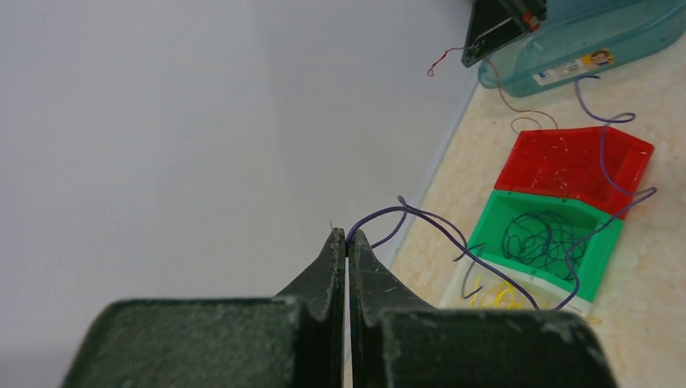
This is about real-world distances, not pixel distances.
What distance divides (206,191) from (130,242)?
14.8 cm

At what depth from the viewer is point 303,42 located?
703 mm

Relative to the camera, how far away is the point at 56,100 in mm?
518

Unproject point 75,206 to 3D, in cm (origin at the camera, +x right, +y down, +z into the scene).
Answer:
(-42.7, 1.9, 54.1)

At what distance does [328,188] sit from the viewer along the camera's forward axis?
75.7cm

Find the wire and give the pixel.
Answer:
(452, 238)

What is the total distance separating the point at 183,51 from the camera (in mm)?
598

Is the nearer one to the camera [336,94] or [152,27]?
[152,27]

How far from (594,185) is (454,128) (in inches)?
15.92

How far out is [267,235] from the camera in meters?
0.70

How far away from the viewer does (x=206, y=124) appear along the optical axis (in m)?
0.63

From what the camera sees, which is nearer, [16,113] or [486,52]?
[486,52]

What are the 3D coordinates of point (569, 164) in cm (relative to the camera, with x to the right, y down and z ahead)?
(37.7, -5.1, 59.3)

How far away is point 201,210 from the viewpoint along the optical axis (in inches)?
25.01

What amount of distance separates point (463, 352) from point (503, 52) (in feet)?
3.31

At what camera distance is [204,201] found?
0.64 m

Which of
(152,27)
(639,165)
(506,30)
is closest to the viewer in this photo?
(506,30)

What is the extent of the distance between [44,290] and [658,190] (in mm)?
911
